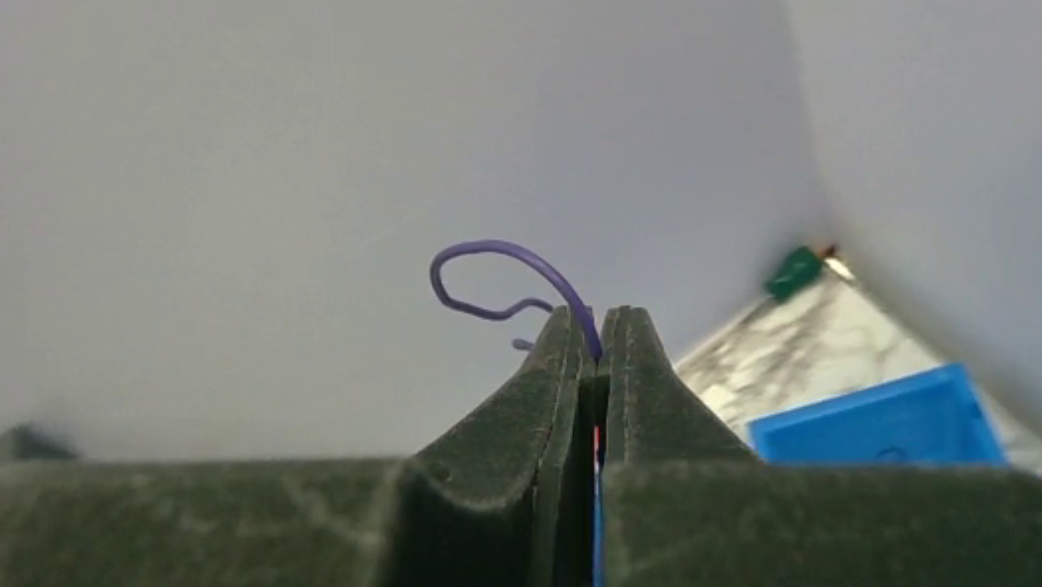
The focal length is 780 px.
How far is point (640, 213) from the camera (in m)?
0.611
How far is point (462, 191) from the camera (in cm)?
51.7
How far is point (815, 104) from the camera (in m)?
0.621
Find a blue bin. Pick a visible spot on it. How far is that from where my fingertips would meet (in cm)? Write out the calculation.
Where the fingertips would meet: pixel (605, 327), depth ~ 14.9 cm
Blue bin: pixel (920, 419), depth ~ 54.8 cm
Ahead = object depth - fingertip depth = 54.8 - 14.9 = 39.9 cm
Right of the fingertips ~ 20.6 cm
Down from the fingertips ~ 11.8 cm
Distance = sqrt(ahead**2 + right**2 + down**2) = sqrt(39.9**2 + 20.6**2 + 11.8**2) = 46.4 cm
